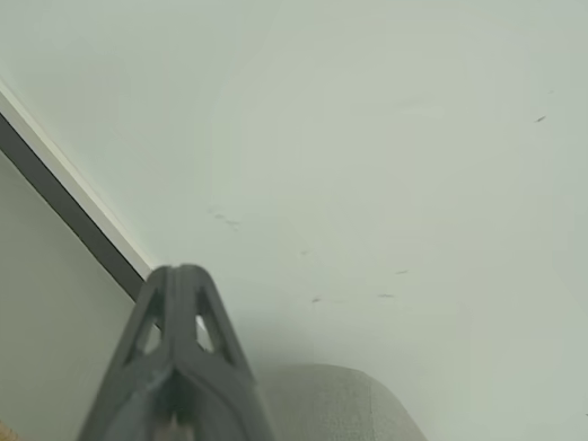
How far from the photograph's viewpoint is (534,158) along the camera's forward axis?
0.693m

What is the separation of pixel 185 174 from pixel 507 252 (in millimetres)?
422

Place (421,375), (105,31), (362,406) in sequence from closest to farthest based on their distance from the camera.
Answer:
(105,31)
(362,406)
(421,375)

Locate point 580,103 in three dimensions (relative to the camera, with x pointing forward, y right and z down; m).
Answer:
(0.656, 0.297, -0.122)

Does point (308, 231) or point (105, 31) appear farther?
point (308, 231)

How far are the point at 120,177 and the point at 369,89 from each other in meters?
0.311

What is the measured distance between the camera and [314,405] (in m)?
0.685

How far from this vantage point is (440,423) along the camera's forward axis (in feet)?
3.162

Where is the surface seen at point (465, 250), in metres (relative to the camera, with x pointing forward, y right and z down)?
(0.762, 0.216, 0.041)

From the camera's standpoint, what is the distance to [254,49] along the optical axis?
1.972 feet

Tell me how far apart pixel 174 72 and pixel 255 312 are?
0.373m

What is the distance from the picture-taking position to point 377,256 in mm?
764

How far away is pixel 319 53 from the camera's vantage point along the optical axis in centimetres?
60.9

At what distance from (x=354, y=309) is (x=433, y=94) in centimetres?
32.0

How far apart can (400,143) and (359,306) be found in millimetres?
252

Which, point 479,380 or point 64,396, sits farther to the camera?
point 479,380

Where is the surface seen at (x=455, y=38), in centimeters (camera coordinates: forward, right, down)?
(61.1, 15.9, -18.2)

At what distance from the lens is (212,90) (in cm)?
62.4

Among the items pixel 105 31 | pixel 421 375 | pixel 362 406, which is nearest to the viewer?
pixel 105 31

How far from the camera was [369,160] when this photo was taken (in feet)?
2.246

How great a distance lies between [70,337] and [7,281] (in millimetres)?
119

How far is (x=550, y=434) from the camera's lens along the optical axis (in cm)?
98.3

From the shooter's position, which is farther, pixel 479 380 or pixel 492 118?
pixel 479 380
